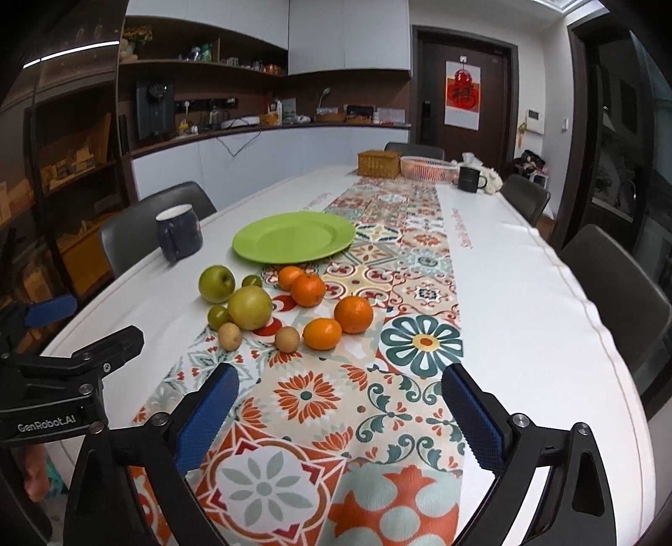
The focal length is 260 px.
| depth to the patterned runner at (378, 378) | 22.8 cm |
| depth to the spot at (191, 286) | 35.0 cm |
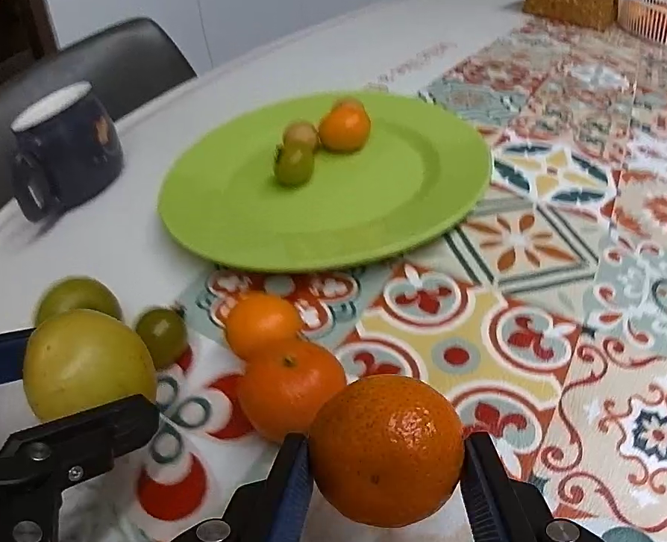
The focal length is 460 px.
| depth to the green plate at (410, 210) | 25.6 cm |
| depth to the dark blue mug at (63, 147) | 31.0 cm |
